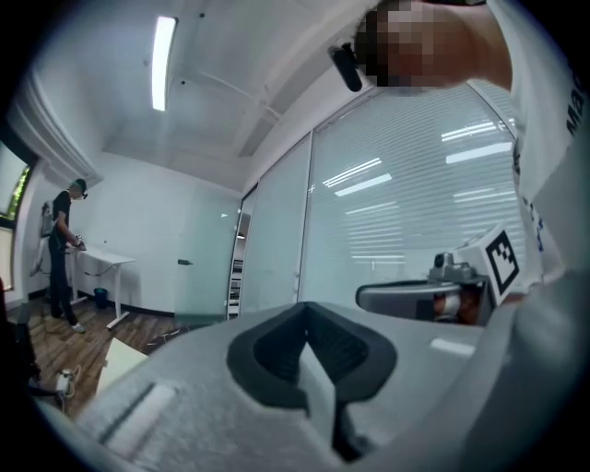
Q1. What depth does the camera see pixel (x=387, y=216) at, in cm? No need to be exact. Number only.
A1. 49

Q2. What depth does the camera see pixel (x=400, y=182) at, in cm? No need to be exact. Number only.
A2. 47

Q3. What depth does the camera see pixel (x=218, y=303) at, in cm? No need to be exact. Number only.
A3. 195

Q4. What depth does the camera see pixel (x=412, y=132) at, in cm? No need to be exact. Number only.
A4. 43

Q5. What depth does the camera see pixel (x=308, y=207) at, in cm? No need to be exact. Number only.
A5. 86

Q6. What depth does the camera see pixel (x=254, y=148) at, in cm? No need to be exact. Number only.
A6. 249

